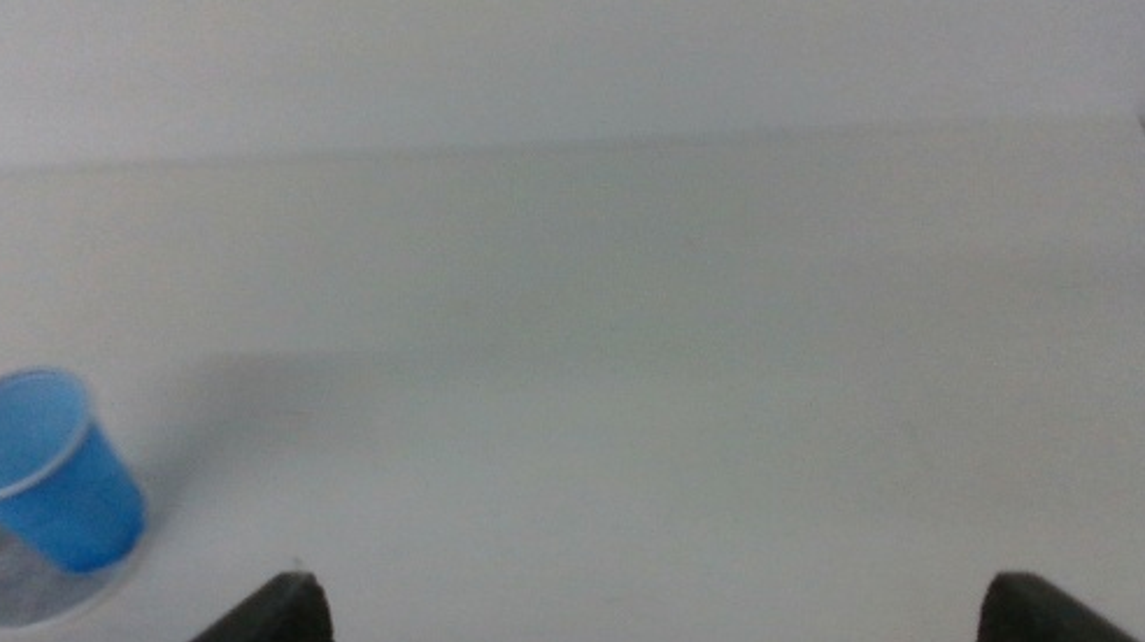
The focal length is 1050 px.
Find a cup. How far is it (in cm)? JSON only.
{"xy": [24, 459], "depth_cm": 45.9}
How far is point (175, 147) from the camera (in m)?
0.69
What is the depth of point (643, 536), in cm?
46.7
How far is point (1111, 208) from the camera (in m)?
0.58
